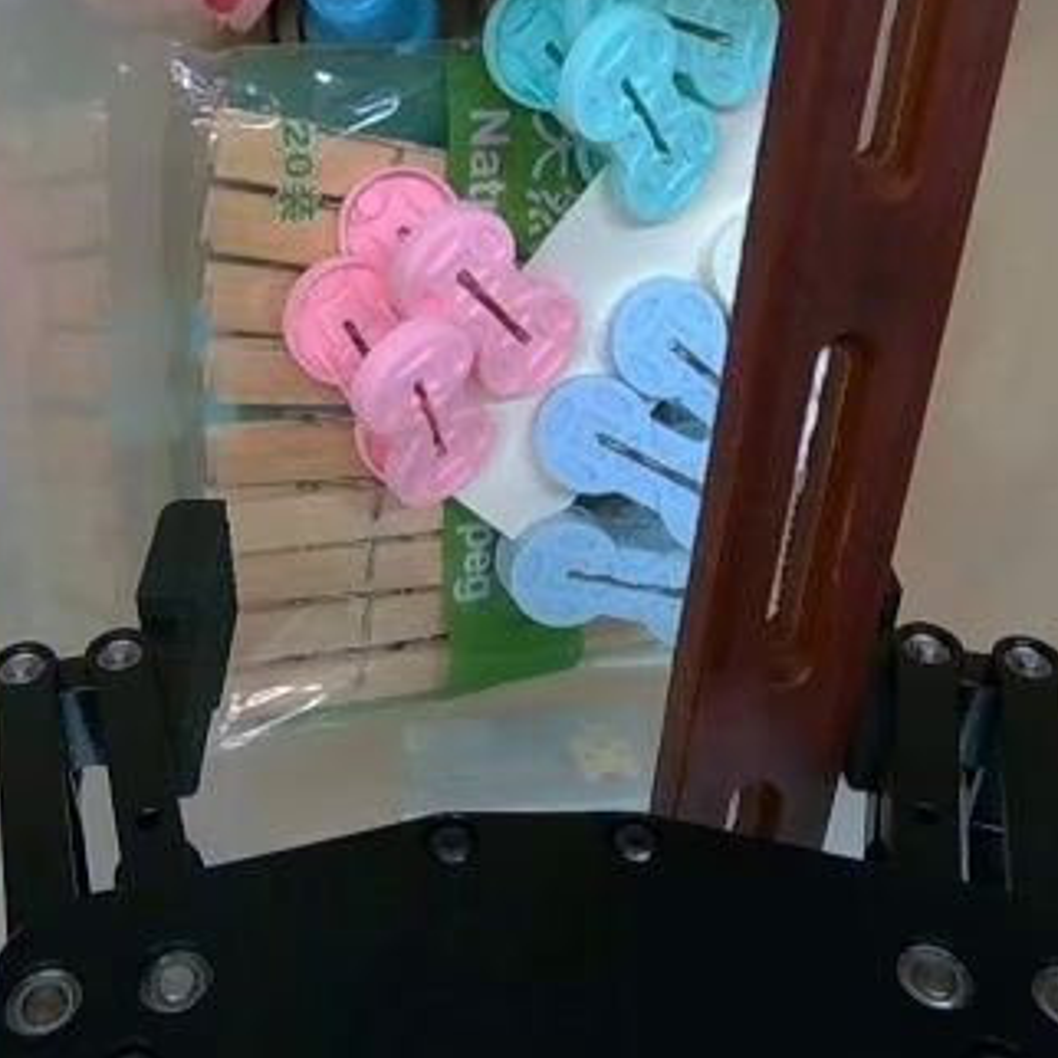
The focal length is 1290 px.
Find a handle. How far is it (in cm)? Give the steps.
Pixel: (839, 208)
Opposite edges: (754, 187), (965, 234)
Span in pixels = √((965 - 754)² + (234 - 187)²) = 216 px
Real span ≈ 2.0 cm
Depth = focal length × real span / span in pixels = 1290 × 2.0 / 216 = 11.9 cm
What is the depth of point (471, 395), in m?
0.26
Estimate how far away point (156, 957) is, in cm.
9.8
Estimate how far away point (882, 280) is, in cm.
12.2
